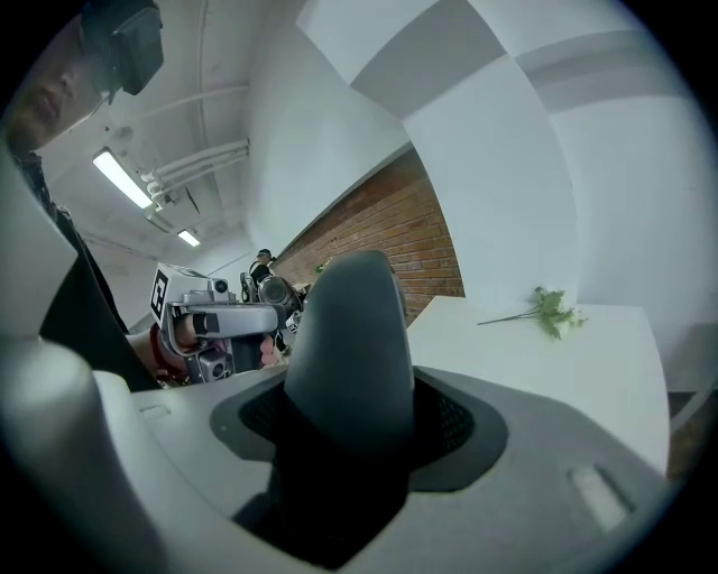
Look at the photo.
Looking at this photo, what's the depth of the spot at <303, 256>? A rough figure will do.
=> About 2346 mm.
Would you say the spot at <445, 175> lies more than 900 mm from where the camera is?
=> No
How far does the camera sit from the spot at <404, 252>? A rough figure will do.
=> It's about 1012 mm away.
What is the distance between the camera and the spot at <463, 178>? A rough figure will do.
=> I'd estimate 417 mm.
